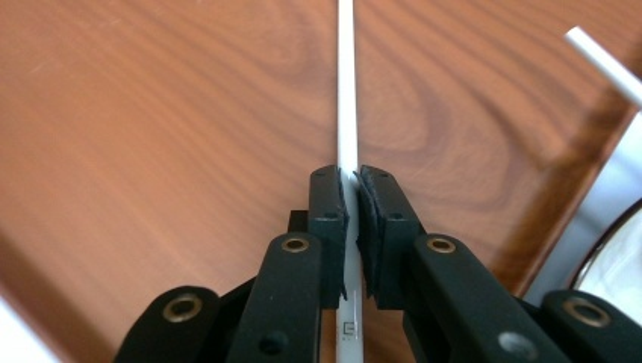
**Question:** quick q: point (494, 46) under 270 millimeters from the cam? Return a boolean.
**Answer:** True

**Question:** As seen in the photo, which lies farther from the camera: point (40, 321) or the tray seen at (152, 114)?
**Answer:** The tray seen at (152, 114).

**Question:** Give the depth of the chopstick seen at (347, 91) relative to the camera. Answer in millimeters.
**Answer:** 122 millimeters.

